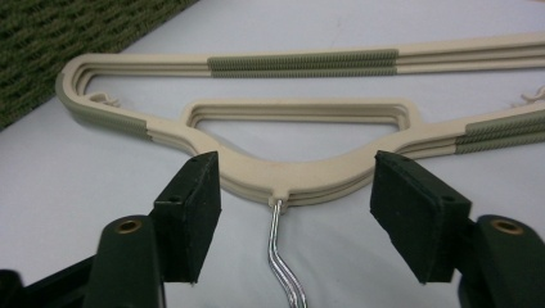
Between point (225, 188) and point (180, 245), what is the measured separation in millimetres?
105

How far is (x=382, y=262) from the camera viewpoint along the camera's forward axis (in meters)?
0.14

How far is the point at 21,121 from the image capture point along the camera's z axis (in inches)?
9.58

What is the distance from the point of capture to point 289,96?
0.701 feet

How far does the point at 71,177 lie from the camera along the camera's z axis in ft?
0.65

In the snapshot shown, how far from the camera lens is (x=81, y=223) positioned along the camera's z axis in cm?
17.4

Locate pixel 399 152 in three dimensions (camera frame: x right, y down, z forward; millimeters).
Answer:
(75, -1, 165)

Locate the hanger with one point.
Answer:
(296,176)

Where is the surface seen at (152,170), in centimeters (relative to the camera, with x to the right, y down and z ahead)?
(-8.2, 1.1, 19.1)

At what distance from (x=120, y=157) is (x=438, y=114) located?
22.3 centimetres

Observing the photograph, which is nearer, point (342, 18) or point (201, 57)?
point (201, 57)

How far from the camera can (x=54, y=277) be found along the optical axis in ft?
0.21

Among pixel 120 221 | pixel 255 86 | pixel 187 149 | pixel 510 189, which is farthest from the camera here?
pixel 255 86

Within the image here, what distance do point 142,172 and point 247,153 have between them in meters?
0.07

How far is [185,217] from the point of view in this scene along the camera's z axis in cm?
6.8

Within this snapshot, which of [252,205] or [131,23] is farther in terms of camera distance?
[131,23]

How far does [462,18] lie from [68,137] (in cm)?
34.2

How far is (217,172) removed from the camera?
0.10 meters
